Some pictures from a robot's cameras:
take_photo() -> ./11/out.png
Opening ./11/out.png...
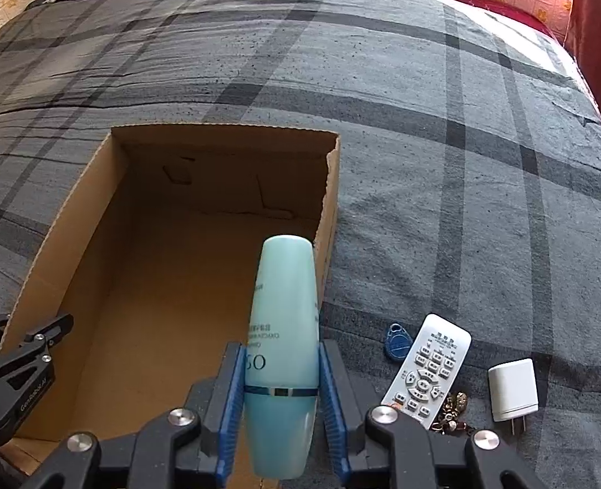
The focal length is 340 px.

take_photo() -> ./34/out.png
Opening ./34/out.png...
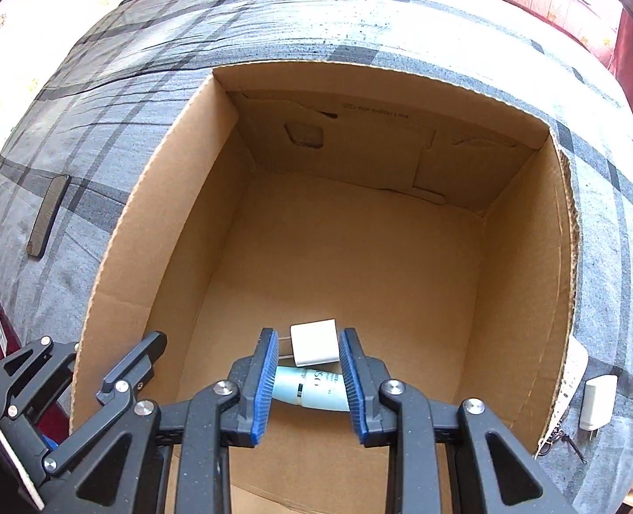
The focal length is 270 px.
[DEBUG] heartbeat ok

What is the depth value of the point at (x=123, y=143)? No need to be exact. 30cm.
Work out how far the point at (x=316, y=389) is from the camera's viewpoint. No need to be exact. 16cm.
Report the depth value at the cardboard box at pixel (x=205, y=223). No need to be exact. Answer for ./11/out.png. 35cm.
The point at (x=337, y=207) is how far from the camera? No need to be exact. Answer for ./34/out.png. 22cm.
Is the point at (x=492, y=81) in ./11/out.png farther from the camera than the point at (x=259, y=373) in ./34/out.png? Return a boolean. True
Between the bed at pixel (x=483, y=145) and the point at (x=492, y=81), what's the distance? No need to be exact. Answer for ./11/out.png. 20cm.
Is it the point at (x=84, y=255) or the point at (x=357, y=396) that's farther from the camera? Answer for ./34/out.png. The point at (x=84, y=255).
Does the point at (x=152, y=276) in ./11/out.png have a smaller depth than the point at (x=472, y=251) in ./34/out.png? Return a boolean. False
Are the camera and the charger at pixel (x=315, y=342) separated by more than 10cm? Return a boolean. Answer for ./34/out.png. True
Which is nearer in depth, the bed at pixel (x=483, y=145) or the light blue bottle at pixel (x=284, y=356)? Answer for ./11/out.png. The light blue bottle.
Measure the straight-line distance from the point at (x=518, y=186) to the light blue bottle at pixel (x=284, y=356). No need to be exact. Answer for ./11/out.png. 40cm.
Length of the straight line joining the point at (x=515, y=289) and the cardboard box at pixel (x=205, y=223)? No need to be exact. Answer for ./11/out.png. 33cm.
